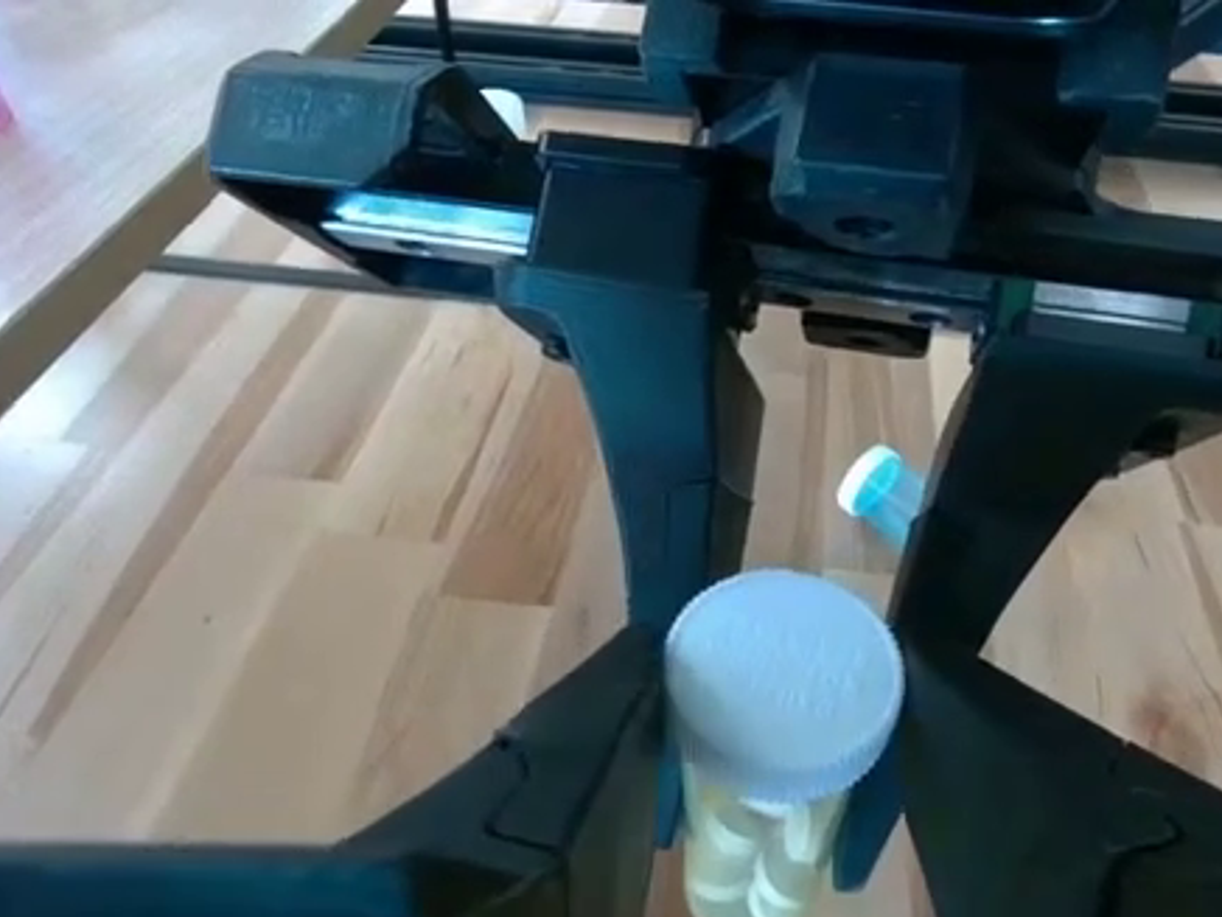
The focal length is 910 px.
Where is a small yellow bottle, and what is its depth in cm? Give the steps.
Position in the image: (780, 646)
Edge pixels: (682, 768), (880, 750)
Apparent size = √((880 − 682)² + (768 − 750)²) = 199 px
Real size ≈ 2.1 cm
Depth = focal length × real size ÷ apparent size = 910 × 2.1 ÷ 199 = 9.6 cm
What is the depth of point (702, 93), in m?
0.124
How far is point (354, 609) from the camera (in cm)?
29.8
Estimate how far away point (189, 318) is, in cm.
40.0
